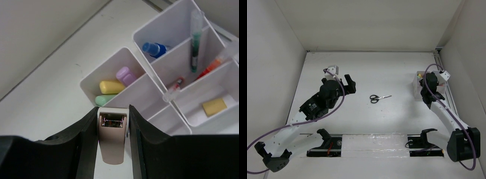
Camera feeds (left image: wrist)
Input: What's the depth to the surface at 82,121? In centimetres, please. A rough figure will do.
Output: Roughly 10 cm
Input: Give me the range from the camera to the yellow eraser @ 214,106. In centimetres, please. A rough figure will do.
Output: Roughly 25 cm
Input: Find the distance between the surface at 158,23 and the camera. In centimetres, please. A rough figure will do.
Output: Roughly 22 cm
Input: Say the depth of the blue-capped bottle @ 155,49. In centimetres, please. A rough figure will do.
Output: Roughly 22 cm
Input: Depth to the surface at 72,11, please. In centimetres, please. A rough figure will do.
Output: Roughly 46 cm
